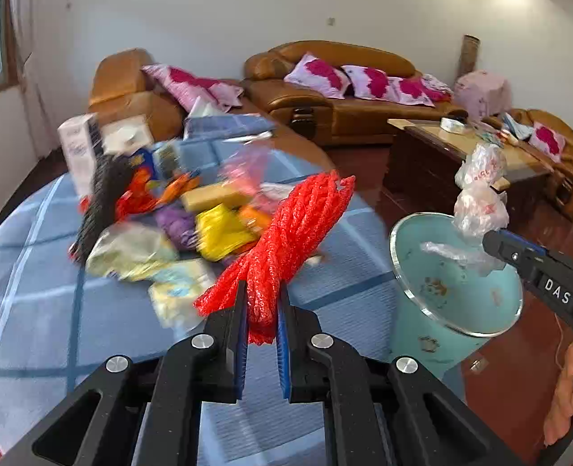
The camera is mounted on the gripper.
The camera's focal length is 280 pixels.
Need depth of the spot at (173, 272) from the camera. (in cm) 23.2 centimetres
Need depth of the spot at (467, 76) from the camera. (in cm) 279.0 centimetres
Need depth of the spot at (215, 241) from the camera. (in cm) 24.2 centimetres
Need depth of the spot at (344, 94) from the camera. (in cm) 214.8 centimetres
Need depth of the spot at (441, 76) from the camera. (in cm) 315.4 centimetres
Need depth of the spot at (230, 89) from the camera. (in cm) 171.3 centimetres
